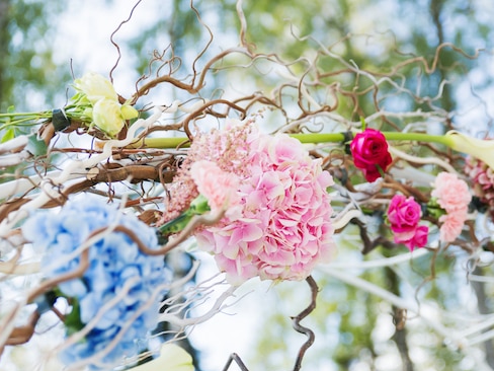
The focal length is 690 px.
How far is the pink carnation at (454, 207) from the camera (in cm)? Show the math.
Endpoints: (441, 172), (455, 239)
Actual size ≈ 9.5 cm
Apparent size = √((455 − 441)² + (239 − 172)²) = 68 px
Depth = focal length × actual size ÷ apparent size = 690 × 9.5 ÷ 68 = 96.4 cm
